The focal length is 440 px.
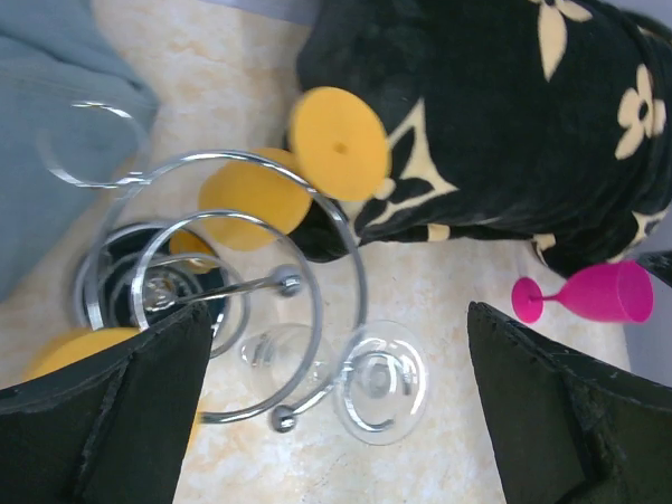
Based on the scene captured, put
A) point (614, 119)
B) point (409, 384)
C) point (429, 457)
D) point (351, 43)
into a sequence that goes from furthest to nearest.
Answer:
point (429, 457), point (614, 119), point (351, 43), point (409, 384)

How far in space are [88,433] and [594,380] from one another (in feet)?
0.30

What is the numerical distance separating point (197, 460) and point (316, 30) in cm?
45.6

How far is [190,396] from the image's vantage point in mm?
128

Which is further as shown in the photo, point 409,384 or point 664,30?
point 664,30

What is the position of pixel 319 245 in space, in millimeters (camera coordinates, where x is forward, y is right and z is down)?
(494, -19, -7)

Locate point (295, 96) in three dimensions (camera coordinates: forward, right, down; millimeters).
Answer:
(547, -50, -194)

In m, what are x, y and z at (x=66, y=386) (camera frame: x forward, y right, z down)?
(0.080, -0.050, 0.025)

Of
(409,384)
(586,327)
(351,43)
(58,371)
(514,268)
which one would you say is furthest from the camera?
(586,327)

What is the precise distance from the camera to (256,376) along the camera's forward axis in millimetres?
467

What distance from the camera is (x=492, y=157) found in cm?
45.4

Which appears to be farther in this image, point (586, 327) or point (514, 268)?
point (586, 327)

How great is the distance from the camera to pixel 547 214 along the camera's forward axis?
0.58 metres

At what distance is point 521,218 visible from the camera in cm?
56.8

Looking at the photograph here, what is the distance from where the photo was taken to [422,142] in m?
0.43

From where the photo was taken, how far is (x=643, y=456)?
0.06 m

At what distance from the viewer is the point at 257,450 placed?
1.494 ft

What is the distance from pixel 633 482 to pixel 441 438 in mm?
557

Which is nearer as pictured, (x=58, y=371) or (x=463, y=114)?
(x=58, y=371)

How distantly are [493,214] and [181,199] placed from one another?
1.171ft

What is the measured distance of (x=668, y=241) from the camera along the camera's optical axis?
0.79 meters

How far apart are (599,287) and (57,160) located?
2.035 ft

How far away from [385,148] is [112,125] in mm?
255
